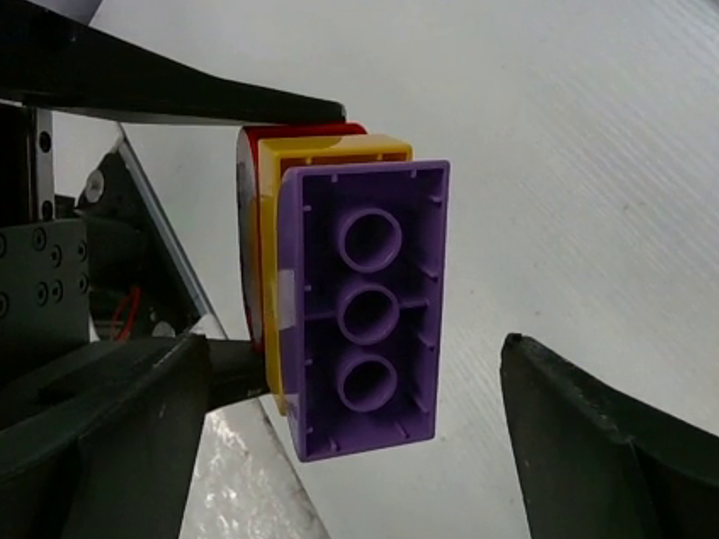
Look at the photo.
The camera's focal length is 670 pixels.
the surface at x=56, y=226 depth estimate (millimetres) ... 185
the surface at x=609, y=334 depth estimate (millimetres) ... 323
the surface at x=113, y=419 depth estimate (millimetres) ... 94
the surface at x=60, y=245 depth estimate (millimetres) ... 187
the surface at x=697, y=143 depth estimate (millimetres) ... 305
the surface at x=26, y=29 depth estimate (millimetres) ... 132
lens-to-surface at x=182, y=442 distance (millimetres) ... 129
